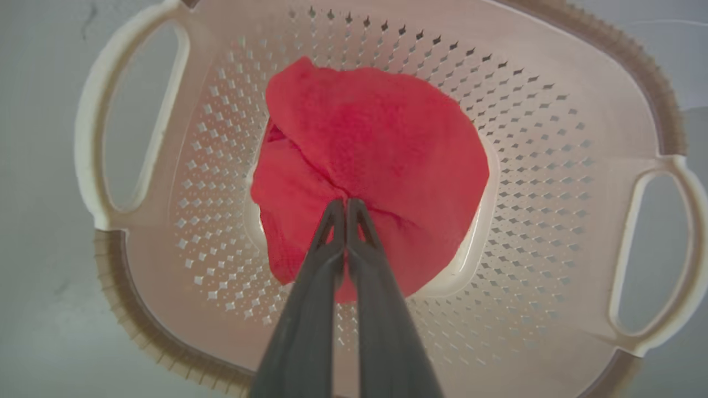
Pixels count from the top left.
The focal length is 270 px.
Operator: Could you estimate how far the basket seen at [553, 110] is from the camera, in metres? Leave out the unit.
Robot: 0.215
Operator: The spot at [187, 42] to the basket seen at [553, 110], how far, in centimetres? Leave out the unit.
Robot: 26.1
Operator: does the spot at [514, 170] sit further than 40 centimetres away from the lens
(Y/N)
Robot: N
